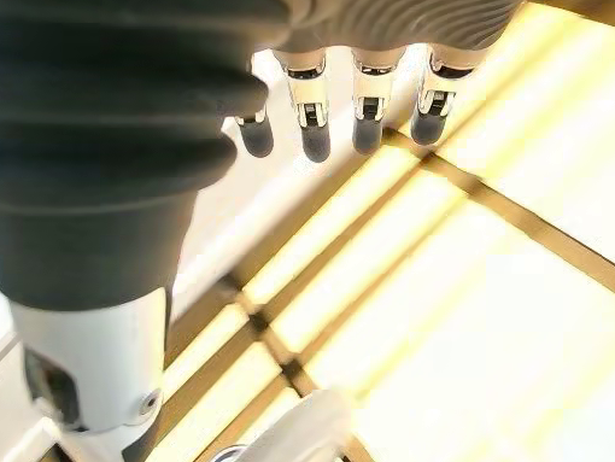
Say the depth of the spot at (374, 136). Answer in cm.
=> Around 19.0 centimetres.
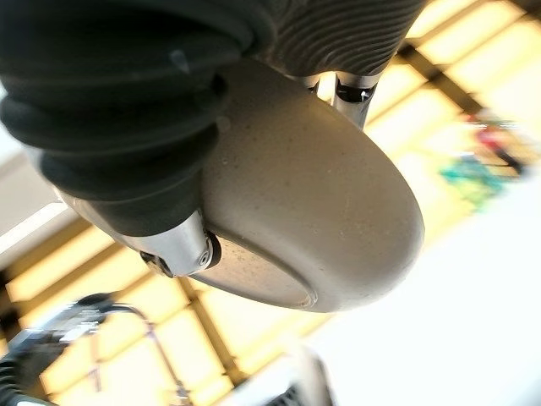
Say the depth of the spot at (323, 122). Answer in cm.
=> Around 8.8 centimetres.
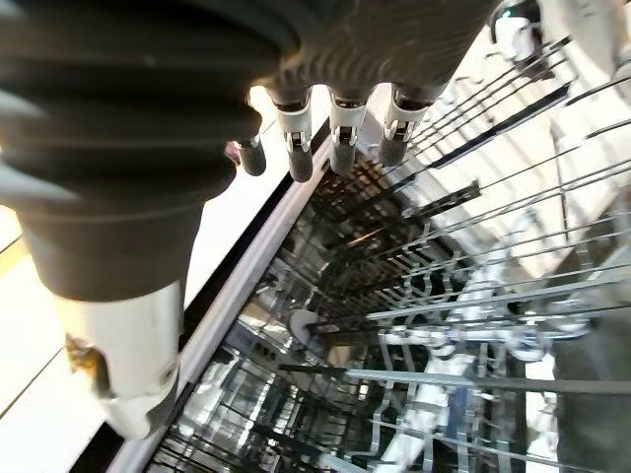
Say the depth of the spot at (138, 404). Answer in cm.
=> Around 9.4 centimetres.
